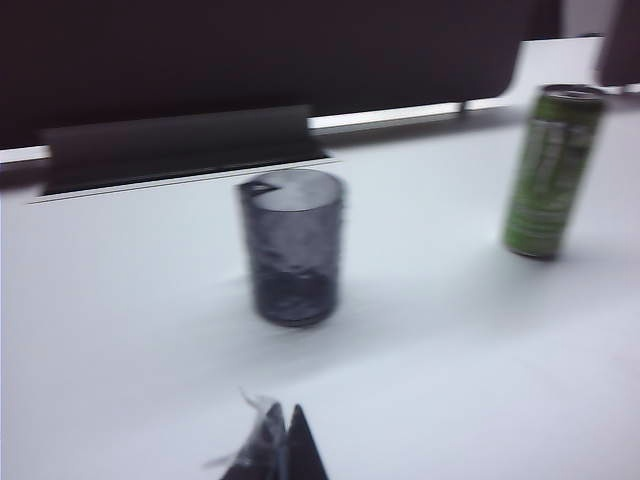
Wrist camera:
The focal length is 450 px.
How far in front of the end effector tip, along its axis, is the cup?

About 20.2 centimeters.

